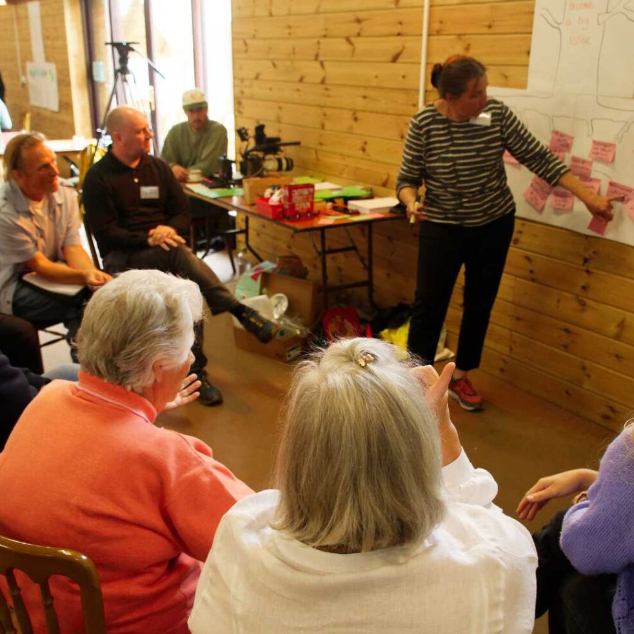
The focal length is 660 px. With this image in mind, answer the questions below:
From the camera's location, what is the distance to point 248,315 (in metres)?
3.33

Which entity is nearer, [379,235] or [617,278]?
[617,278]

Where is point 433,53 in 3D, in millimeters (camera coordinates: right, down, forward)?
(572, -1292, 3234)

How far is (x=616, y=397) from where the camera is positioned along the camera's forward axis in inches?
110

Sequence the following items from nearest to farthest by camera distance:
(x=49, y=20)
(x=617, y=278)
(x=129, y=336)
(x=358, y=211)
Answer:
(x=129, y=336) < (x=617, y=278) < (x=358, y=211) < (x=49, y=20)

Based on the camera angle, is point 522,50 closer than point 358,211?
Yes

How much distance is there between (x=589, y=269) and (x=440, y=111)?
91 cm

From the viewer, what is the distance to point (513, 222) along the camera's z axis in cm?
285

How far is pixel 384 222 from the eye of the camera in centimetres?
388

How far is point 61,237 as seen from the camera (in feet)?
9.62

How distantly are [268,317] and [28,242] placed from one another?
127 cm

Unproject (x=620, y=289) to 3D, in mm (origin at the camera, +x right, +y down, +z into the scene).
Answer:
(1234, -110, 2677)

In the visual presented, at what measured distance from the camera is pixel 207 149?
4.67 metres

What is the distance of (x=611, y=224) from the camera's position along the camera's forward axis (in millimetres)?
2629

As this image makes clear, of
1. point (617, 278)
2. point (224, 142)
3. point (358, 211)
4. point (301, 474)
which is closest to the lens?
point (301, 474)

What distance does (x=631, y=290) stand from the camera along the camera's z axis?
8.65ft

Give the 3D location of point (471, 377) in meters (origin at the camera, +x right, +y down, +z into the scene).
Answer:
(0.79, 0.31, 3.36)

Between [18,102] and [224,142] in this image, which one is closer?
[224,142]

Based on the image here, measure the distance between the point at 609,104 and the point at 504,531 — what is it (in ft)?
7.15

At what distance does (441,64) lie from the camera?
300cm

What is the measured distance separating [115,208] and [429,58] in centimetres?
170

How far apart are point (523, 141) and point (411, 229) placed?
1.05 m

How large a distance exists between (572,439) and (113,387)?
84.6 inches
